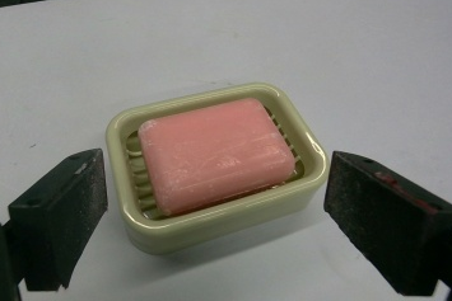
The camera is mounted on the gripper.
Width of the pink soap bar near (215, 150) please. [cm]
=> 5
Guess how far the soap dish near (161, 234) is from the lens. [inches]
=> 5
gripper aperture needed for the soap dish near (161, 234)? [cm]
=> 12
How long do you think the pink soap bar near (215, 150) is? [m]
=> 0.07
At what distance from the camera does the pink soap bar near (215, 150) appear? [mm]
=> 145
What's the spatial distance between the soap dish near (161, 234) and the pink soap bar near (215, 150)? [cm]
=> 5
